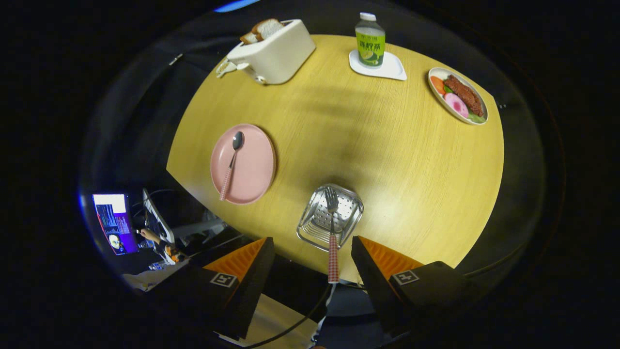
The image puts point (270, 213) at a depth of 13 inches.
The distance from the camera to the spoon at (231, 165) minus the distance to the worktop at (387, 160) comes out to 4 inches.
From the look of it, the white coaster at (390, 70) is 10 inches from the camera.
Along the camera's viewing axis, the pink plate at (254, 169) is 14 inches out.
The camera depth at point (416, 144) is 10 inches.
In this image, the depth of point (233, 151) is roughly 15 inches.
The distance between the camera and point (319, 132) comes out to 12 inches.
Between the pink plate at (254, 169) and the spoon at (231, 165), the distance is 3 inches.
